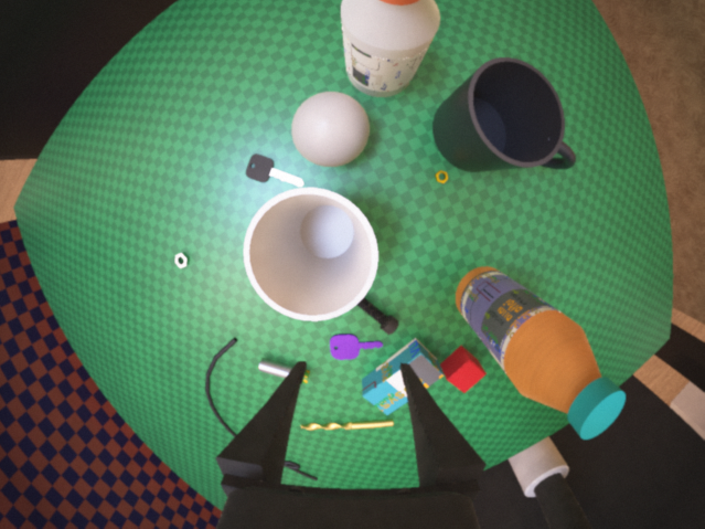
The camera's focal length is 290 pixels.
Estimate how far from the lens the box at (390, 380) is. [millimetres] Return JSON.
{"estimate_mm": 249}
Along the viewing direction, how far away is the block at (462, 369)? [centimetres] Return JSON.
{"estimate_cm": 24.6}
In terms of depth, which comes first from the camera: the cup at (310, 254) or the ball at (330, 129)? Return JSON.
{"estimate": "ball"}
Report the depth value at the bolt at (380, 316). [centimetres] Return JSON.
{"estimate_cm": 25.2}
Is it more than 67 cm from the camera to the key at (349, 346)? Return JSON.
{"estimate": false}
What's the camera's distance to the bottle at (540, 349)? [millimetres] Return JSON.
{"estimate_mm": 131}
